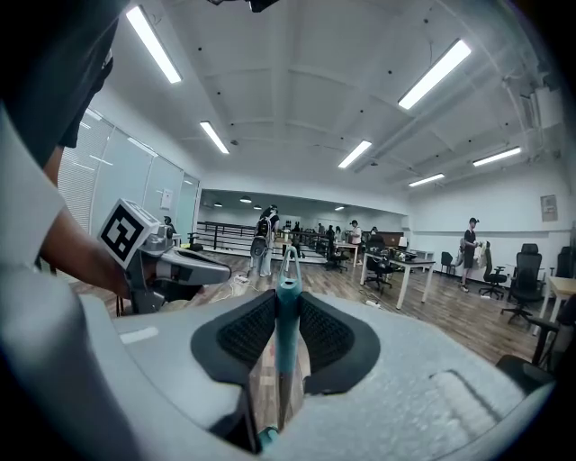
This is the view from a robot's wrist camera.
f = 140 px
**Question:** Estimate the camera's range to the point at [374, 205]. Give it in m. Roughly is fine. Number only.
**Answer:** 4.4

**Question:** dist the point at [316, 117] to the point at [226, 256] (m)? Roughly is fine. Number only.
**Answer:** 4.5

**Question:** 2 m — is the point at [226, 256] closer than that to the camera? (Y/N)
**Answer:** N

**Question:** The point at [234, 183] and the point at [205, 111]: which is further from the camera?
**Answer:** point at [234, 183]

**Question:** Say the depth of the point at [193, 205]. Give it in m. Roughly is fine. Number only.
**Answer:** 3.9

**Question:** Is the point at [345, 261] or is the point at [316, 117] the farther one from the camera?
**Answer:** point at [345, 261]

